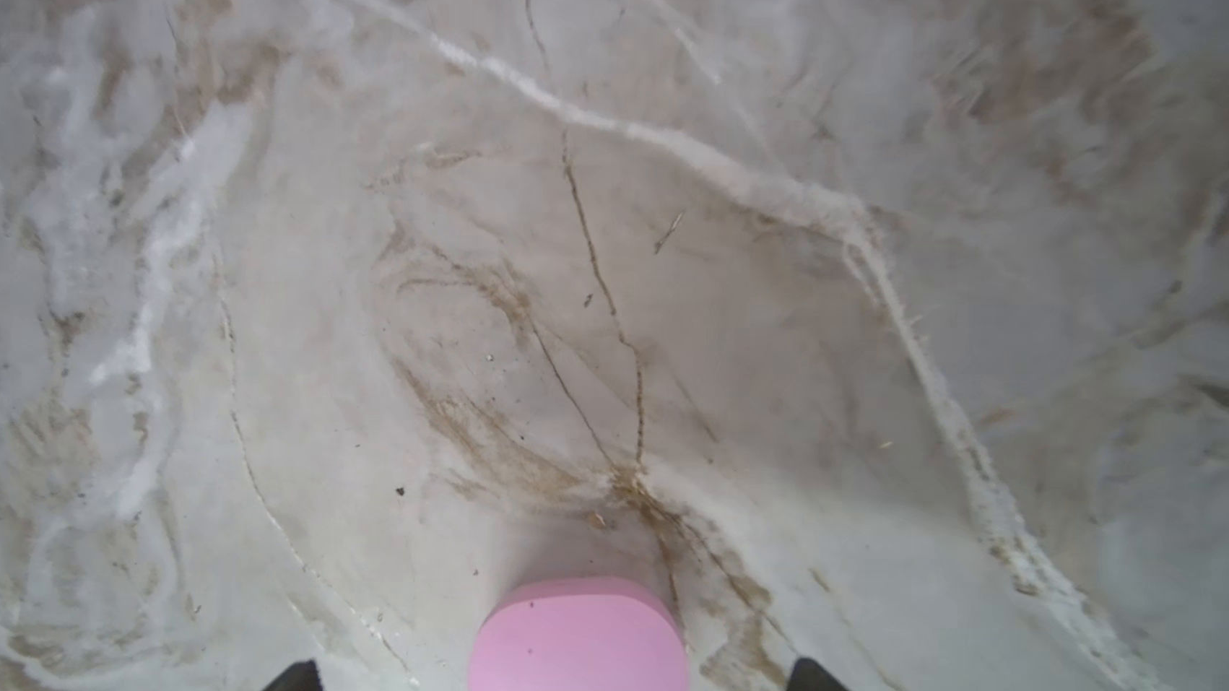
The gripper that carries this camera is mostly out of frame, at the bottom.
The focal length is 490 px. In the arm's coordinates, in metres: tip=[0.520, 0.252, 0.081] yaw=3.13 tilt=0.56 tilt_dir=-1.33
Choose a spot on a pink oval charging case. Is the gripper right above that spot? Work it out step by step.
Pink oval charging case: pixel (576, 662)
Where the gripper would land: (569, 623)
Gap right in the picture ≈ 0.002 m
Gap up in the picture ≈ -0.010 m
Picture right, in the arm's axes = (cos(yaw), sin(yaw)) = (cos(3.13), sin(3.13)) = (-1.000, 0.012)
Picture up, in the arm's axes = (-sin(yaw), cos(yaw)) = (-0.012, -1.000)
Move = gap right × picture right + gap up × picture up = 0.002 × (-1.000, 0.012) + (-0.010) × (-0.012, -1.000) = (-0.002, 0.010) m
Goal = tip + move = (0.520, 0.252) + (-0.002, 0.010) = (0.518, 0.262) m
Length of the move = √((-0.002)² + 0.010²) = 0.010 m
Lined up (within 0.02 m)? 0.010 < 0.02, so yes
